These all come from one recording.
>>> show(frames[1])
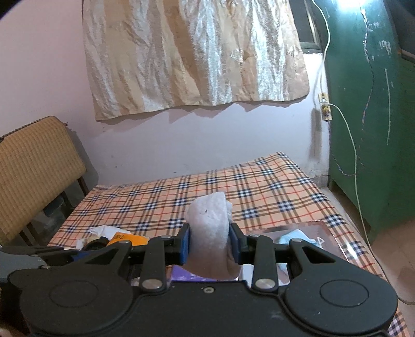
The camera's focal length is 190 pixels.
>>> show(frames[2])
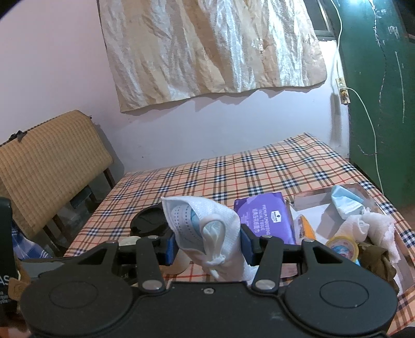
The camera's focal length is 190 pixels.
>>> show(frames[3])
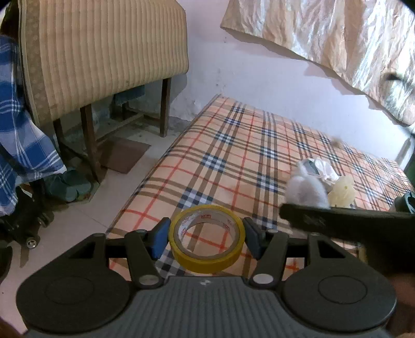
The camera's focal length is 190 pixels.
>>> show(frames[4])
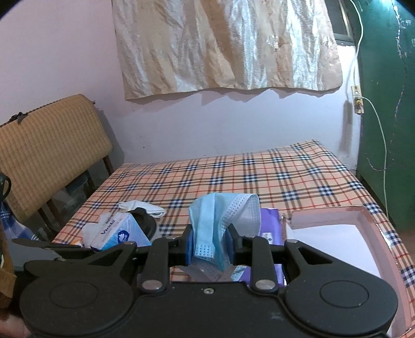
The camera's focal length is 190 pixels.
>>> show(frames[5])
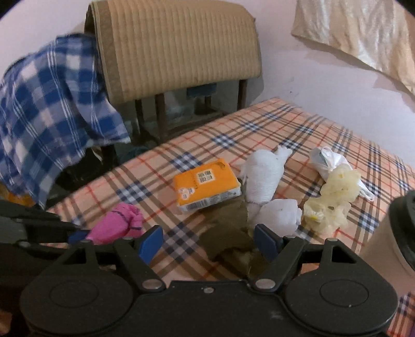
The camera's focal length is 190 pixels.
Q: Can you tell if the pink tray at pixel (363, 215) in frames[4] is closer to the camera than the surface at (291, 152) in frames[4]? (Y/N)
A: Y.
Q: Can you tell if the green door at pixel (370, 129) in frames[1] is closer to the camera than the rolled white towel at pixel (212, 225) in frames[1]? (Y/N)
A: N.
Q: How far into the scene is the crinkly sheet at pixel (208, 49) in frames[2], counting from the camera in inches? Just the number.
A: 35.7
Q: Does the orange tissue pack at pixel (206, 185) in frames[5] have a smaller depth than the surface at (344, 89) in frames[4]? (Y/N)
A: Y.
